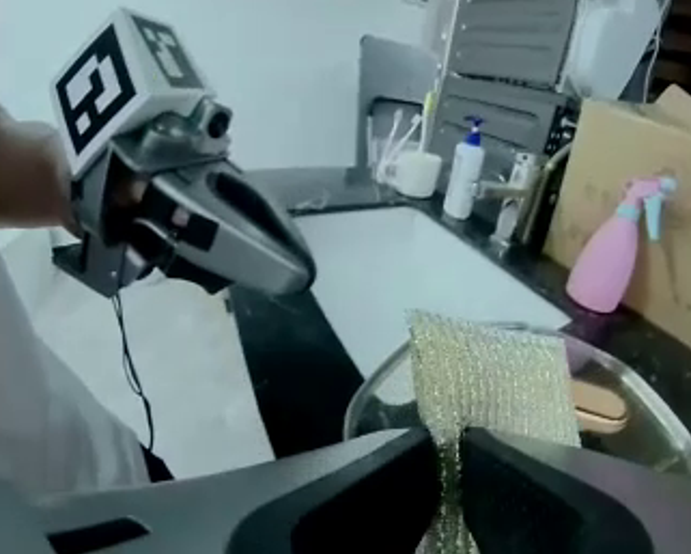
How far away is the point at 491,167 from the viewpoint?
0.888 m

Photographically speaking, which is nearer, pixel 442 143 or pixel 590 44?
pixel 590 44

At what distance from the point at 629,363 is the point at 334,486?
15.36 inches

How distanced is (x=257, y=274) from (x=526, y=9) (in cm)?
100.1

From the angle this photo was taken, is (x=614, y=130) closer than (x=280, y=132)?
Yes

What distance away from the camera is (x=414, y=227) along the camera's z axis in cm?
62.3

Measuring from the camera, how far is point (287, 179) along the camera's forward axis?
755 mm

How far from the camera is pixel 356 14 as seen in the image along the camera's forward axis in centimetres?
194.1

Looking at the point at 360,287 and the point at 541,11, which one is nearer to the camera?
the point at 360,287

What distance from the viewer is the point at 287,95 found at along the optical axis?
212.5 centimetres

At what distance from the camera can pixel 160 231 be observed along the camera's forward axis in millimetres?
181

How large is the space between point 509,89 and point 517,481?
1002 millimetres

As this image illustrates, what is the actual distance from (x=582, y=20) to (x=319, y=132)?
1968 mm

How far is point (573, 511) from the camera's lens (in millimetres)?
47

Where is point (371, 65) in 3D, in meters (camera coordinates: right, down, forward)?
(0.099, -1.444, 2.030)

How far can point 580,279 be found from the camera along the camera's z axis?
0.379 m

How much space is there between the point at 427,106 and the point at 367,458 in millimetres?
823

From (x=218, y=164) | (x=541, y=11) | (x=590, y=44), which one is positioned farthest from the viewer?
(x=541, y=11)

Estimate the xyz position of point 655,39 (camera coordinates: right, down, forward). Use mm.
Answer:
(895, -772, 559)

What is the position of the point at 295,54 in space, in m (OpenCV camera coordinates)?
(-0.411, -1.453, 2.000)

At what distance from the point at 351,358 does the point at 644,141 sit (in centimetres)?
45.9

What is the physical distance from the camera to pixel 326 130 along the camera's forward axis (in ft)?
7.577

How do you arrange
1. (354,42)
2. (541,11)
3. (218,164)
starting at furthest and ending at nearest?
(354,42)
(541,11)
(218,164)
